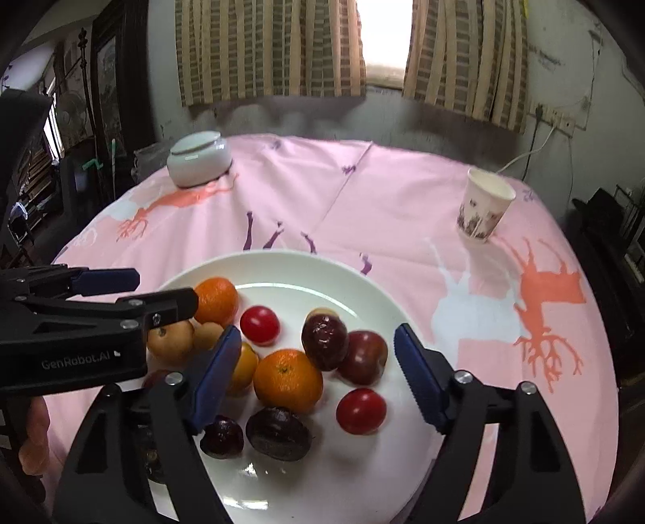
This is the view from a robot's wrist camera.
Looking at the spot at pixel (281, 473) and the spot at pixel (197, 312), the one further back is the spot at pixel (197, 312).
A string stretched from the spot at pixel (210, 379) to the spot at pixel (399, 175) would measure 17.0 in.
Comparing the spot at pixel (399, 175) and the spot at pixel (297, 362), the more distant object is the spot at pixel (399, 175).
Of the spot at pixel (164, 366) and the spot at pixel (210, 379), the more remote from the camera is the spot at pixel (164, 366).
